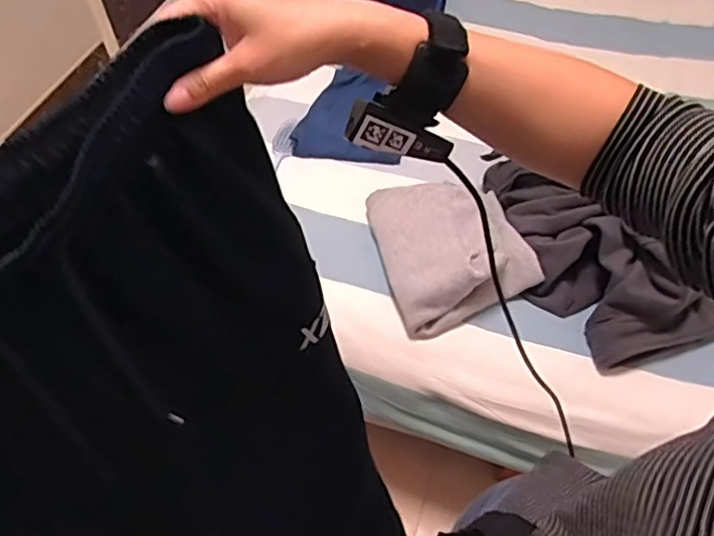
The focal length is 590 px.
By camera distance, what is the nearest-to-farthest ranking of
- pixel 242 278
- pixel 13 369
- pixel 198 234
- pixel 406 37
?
pixel 13 369
pixel 406 37
pixel 198 234
pixel 242 278

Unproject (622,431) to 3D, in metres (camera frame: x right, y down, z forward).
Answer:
(0.414, 0.254, 0.967)

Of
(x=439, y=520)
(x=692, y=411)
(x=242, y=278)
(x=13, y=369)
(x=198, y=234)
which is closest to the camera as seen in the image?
(x=13, y=369)

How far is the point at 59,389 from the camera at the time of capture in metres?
0.347

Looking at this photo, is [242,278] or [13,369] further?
[242,278]

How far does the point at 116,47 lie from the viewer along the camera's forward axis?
90.41 inches

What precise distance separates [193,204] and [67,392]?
0.138 m

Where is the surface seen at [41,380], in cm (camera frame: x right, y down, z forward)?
(-18.1, 6.4, 33.5)

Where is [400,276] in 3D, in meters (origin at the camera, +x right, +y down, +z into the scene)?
(0.073, 0.012, 1.026)

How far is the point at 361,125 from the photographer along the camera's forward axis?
1.281 ft

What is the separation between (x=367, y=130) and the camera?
1.286ft

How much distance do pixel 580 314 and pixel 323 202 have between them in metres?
0.577

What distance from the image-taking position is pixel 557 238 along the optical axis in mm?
1032

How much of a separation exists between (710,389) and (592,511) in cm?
76.1

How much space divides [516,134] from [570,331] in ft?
2.350

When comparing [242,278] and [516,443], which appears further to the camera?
[516,443]

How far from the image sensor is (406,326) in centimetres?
102.1

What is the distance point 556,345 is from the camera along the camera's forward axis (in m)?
1.021

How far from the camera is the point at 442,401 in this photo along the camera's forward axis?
3.411ft

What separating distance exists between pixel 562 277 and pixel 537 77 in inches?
29.07

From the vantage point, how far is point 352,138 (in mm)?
400

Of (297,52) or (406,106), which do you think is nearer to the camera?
(297,52)

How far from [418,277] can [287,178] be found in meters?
0.431
